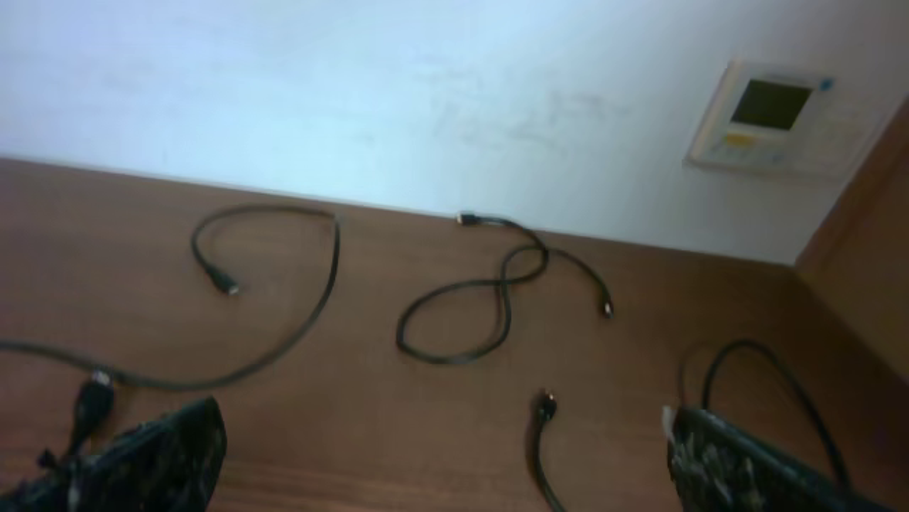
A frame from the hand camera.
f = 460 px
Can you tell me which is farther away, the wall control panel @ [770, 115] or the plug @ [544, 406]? The wall control panel.
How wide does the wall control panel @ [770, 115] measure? 13.2 centimetres.
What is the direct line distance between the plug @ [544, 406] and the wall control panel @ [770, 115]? 45.9 centimetres.
